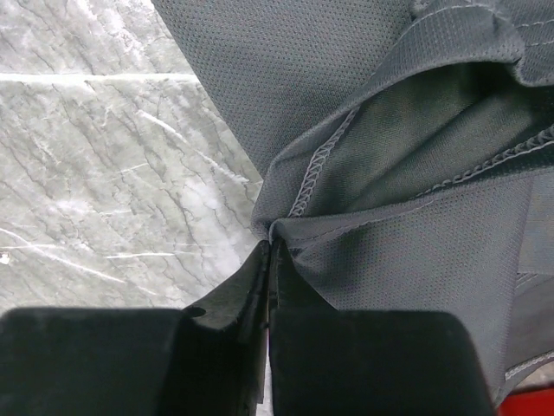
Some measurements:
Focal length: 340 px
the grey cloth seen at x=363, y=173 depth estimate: 127 mm
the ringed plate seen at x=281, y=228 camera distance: Not in view
